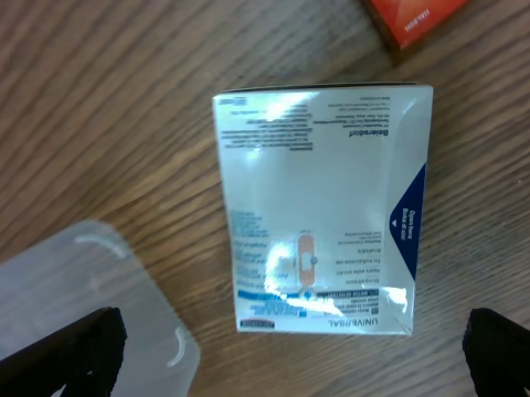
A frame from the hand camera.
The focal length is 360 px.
[INFO] breadth of the box located at (x=322, y=143): 7.7 cm
[INFO] the box located at (x=322, y=143) / the red packet located at (x=409, y=17) distance: 5.2 cm
[INFO] the box located at (x=322, y=143) depth estimate: 13.5 cm
[INFO] the red packet located at (x=409, y=17) depth (from camera): 12.2 cm
